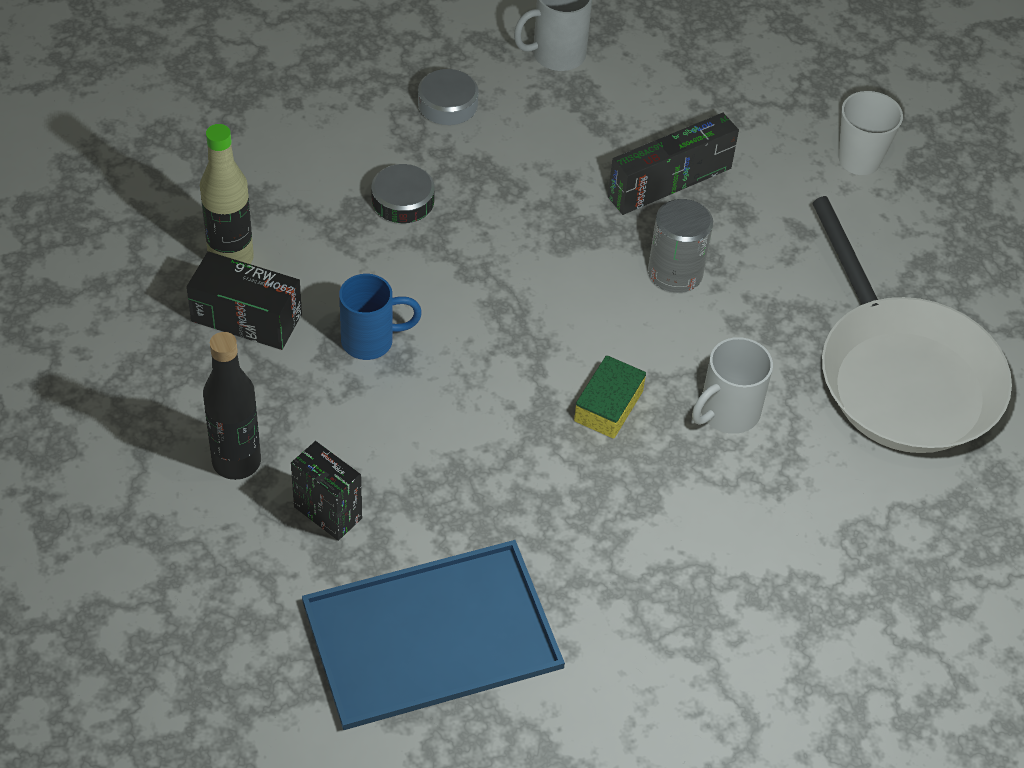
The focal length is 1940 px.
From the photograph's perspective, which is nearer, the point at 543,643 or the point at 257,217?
the point at 543,643

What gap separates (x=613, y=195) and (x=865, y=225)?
0.348 meters

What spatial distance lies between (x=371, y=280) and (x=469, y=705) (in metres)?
0.573

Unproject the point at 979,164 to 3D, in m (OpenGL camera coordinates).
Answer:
(0.659, 0.310, -2.741)

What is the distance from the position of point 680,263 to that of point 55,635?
913 mm

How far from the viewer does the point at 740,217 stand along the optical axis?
265.8 centimetres

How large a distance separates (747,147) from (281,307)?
732 mm

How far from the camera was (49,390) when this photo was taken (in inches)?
95.54

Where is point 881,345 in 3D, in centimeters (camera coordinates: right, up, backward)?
(48.1, 5.0, -252.9)

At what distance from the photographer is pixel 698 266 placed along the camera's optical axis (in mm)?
2536

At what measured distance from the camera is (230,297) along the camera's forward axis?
2.438 m

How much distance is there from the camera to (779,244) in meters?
2.632

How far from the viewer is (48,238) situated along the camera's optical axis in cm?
257.7

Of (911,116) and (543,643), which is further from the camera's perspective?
(911,116)

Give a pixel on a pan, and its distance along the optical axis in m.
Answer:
(910,364), 2.512 m

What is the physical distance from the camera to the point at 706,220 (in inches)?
98.56

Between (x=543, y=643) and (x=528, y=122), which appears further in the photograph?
(x=528, y=122)

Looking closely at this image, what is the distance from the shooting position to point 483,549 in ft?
7.548
